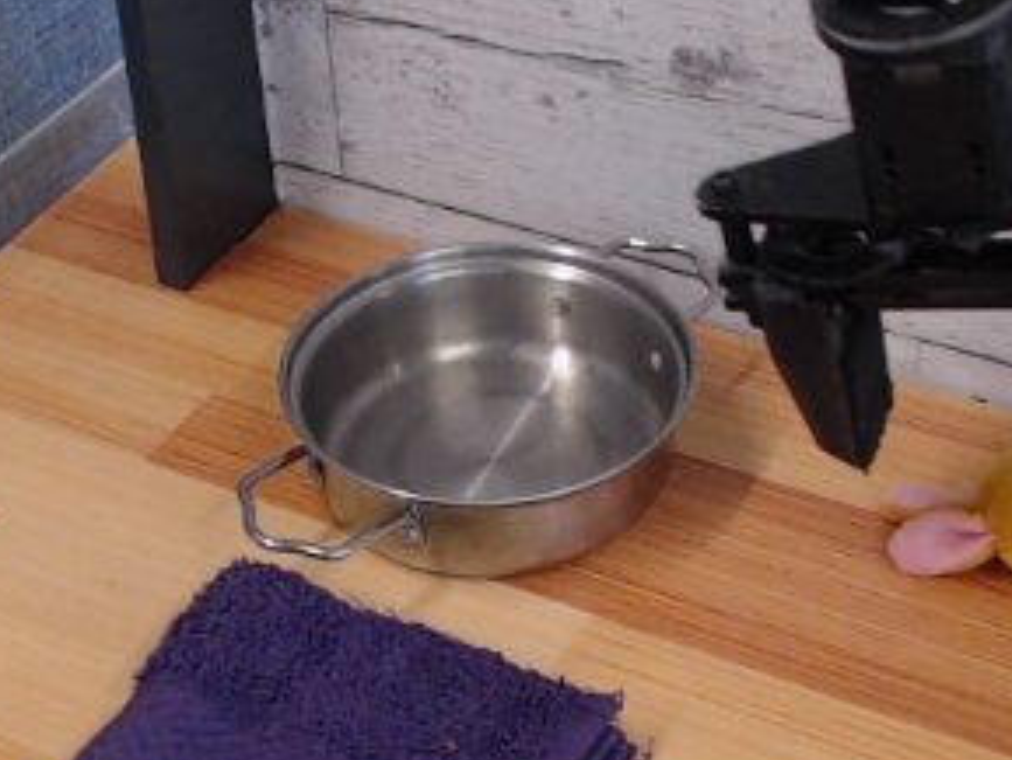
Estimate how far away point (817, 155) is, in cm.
42.0
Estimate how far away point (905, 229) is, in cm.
40.1
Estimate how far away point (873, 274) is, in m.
0.421
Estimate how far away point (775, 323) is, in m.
0.427
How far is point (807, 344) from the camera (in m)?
0.428
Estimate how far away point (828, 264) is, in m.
0.426
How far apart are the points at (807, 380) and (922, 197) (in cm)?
5.3
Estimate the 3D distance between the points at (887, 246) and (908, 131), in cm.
4.2
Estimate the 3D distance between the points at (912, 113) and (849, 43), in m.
0.022
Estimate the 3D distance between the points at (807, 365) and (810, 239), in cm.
2.6
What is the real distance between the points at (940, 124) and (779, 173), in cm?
4.6
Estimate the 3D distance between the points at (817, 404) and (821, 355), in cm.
1.5
